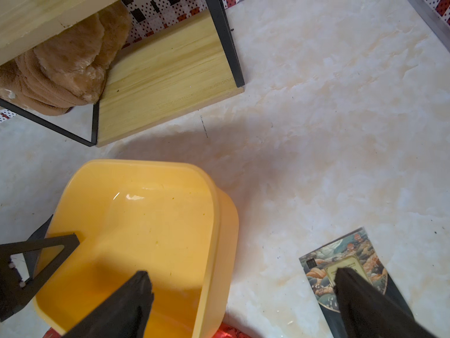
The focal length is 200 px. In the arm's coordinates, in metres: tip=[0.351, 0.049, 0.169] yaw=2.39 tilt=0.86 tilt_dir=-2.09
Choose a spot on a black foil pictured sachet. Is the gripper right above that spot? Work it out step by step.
Black foil pictured sachet: pixel (351, 252)
Spot straight below the gripper: (276, 268)
Error right in the picture ≈ 0.085 m
Error up in the picture ≈ 0.017 m
Picture right, in the arm's axes = (cos(yaw), sin(yaw)) = (cos(2.39), sin(2.39)) = (-0.731, 0.683)
Picture up, in the arm's axes = (-sin(yaw), cos(yaw)) = (-0.683, -0.731)
Move = error right · picture right + error up · picture up = 0.085 · (-0.731, 0.683) + 0.017 · (-0.683, -0.731) = (-0.074, 0.046) m
Goal = tip + move = (0.351, 0.049) + (-0.074, 0.046) = (0.277, 0.095) m
Length of the move = √((-0.074)² + 0.046²) = 0.087 m
Lined up (within 0.02 m)? 0.087 ≥ 0.02, so no
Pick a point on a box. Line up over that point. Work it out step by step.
Box: pixel (147, 219)
Spot straight below the gripper: (276, 268)
Error right in the picture ≈ -0.176 m
Error up in the picture ≈ 0.057 m
Picture right, in the arm's axes = (cos(yaw), sin(yaw)) = (cos(2.39), sin(2.39)) = (-0.731, 0.683)
Picture up, in the arm's axes = (-sin(yaw), cos(yaw)) = (-0.683, -0.731)
Move = error right · picture right + error up · picture up = -0.176 · (-0.731, 0.683) + 0.057 · (-0.683, -0.731) = (0.090, -0.162) m
Goal = tip + move = (0.351, 0.049) + (0.090, -0.162) = (0.441, -0.113) m
Length of the move = √(0.090² + (-0.162)²) = 0.185 m
Lined up before moving (within 0.02 m)? 0.185 ≥ 0.02, so no
